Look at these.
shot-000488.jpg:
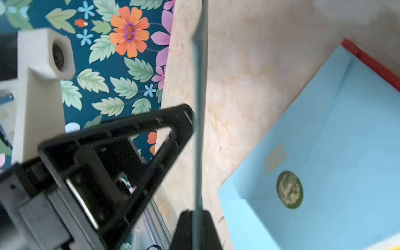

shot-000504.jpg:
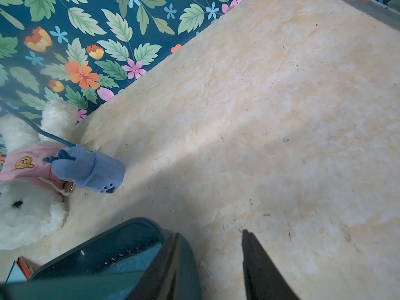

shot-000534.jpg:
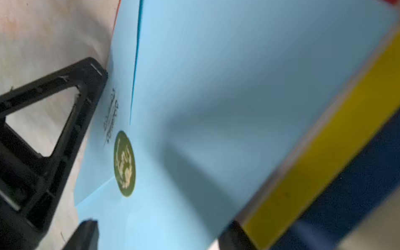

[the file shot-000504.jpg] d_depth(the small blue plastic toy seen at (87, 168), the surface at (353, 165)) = 114mm
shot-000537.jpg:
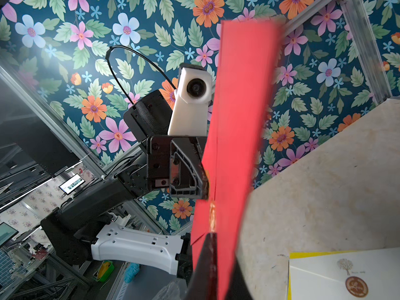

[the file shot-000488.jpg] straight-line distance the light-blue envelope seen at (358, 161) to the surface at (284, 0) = 151mm
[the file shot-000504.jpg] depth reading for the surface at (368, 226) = 140mm
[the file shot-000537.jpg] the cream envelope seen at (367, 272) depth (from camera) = 270mm
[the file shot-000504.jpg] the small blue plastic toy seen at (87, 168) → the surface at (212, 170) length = 200mm
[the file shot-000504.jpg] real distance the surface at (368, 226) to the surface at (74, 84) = 644mm
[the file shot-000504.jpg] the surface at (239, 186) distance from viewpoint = 209mm
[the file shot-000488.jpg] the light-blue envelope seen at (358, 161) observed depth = 172mm
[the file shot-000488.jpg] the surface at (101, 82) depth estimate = 475mm
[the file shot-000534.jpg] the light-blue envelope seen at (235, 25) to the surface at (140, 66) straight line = 60mm
